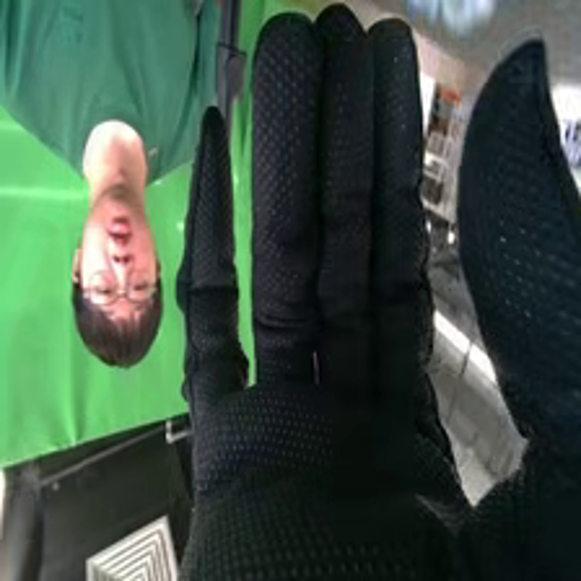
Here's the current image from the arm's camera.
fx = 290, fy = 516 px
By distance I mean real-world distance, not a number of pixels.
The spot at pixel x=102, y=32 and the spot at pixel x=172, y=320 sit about 0.922 meters from each other.
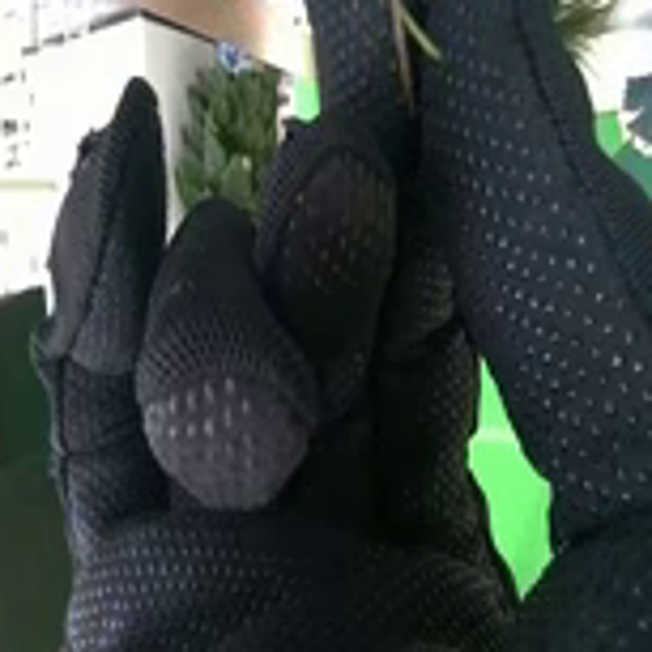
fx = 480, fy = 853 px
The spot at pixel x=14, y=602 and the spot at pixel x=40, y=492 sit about 0.089 meters from each other.
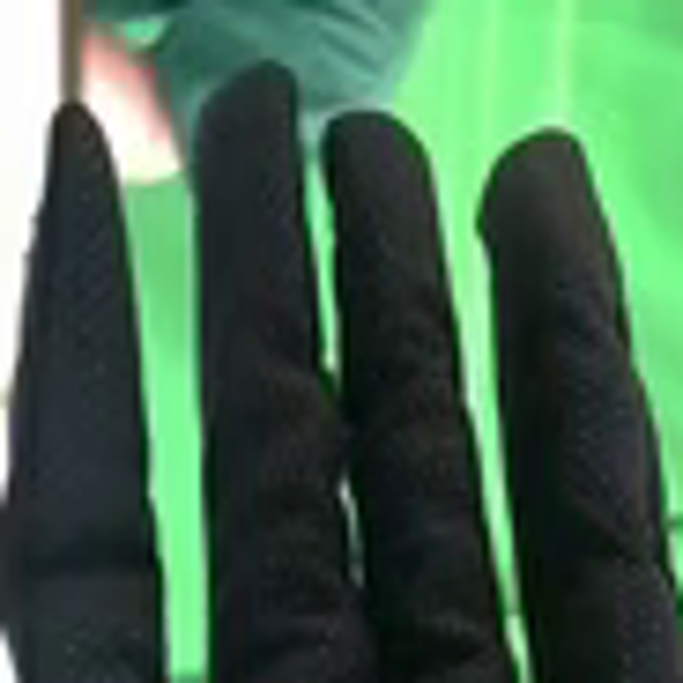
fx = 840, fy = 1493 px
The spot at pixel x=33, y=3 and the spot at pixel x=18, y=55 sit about 0.025 meters from each other.
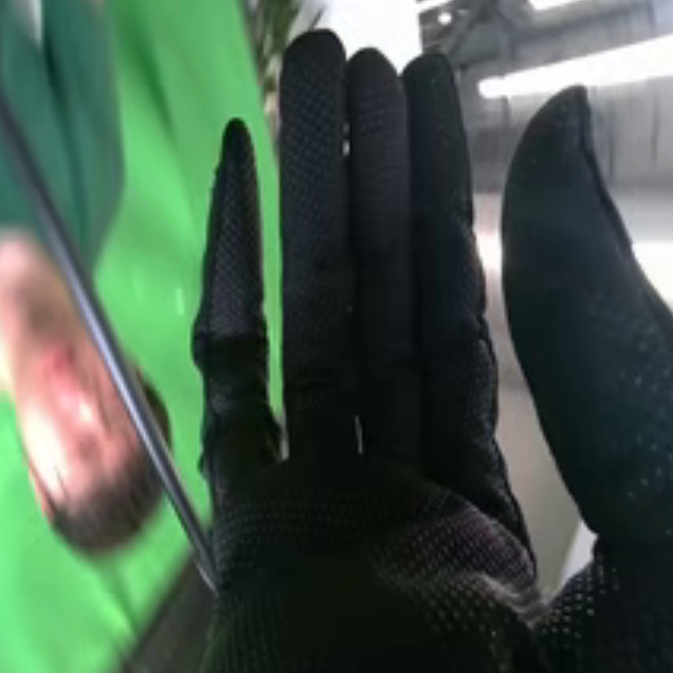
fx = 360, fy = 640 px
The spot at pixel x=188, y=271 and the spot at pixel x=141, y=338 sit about 0.206 meters from each other.
